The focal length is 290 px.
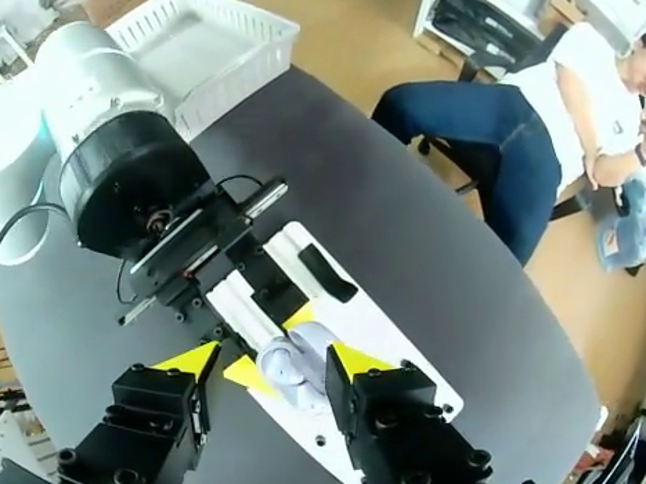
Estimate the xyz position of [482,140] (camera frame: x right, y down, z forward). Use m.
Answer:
(0.447, -0.275, 0.689)

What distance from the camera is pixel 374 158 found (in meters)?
0.357

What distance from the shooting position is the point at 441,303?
31.3cm

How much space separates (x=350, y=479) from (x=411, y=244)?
0.922 feet

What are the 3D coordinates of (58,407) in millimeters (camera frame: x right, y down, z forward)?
(-360, 240, 232)

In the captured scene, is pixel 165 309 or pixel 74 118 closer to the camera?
pixel 74 118

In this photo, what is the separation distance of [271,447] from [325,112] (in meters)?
0.419

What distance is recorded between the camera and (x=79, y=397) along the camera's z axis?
24.4 cm

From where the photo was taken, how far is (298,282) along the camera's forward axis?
0.302 meters

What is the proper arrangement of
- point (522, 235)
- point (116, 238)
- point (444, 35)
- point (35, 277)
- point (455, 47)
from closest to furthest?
1. point (116, 238)
2. point (35, 277)
3. point (522, 235)
4. point (444, 35)
5. point (455, 47)

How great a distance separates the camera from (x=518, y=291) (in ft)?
1.061

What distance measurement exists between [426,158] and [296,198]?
1.083 m

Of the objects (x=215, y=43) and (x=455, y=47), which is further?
(x=455, y=47)

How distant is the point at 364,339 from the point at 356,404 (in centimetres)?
22.4

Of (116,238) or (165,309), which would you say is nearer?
(116,238)

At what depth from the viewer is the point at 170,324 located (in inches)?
11.25

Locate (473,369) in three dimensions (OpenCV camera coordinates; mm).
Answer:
(186, 151, 295)

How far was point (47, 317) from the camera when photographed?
0.871ft

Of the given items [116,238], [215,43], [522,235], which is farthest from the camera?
[522,235]

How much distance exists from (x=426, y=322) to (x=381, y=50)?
1646mm

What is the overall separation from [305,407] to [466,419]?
10.76 inches

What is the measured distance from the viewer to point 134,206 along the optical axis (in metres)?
0.106

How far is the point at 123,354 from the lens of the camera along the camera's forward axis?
10.62 inches
